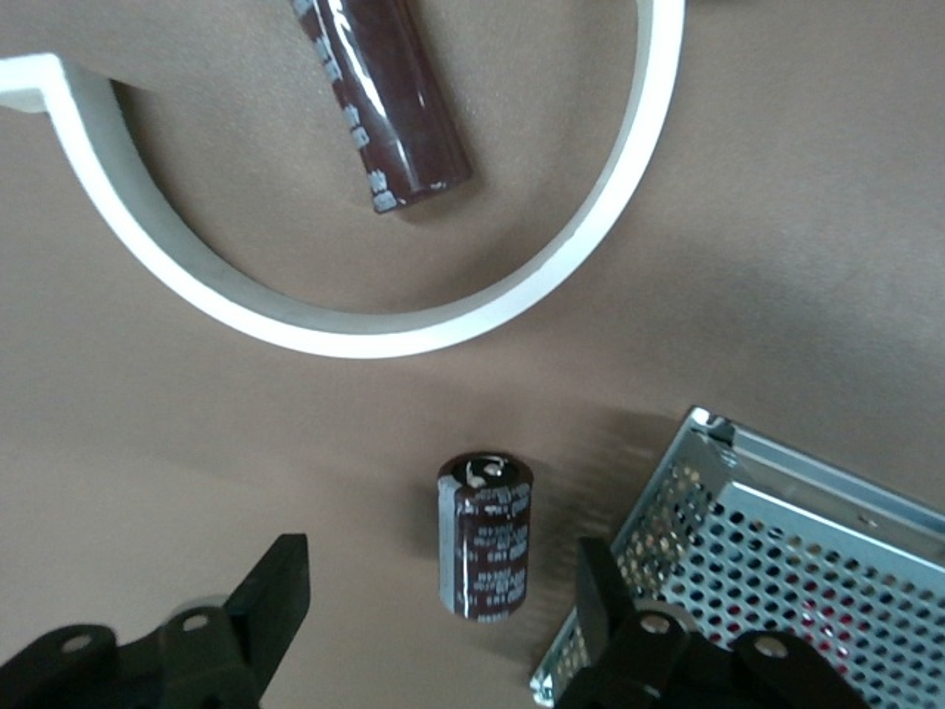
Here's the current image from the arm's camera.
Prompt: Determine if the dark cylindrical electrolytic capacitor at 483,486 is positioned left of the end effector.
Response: no

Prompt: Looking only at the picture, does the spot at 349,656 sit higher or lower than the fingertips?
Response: lower

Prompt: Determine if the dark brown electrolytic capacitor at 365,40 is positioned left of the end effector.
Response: yes

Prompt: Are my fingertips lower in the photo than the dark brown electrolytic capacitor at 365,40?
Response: yes

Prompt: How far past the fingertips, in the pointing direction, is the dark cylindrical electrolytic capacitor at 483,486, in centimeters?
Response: 1.2 centimeters

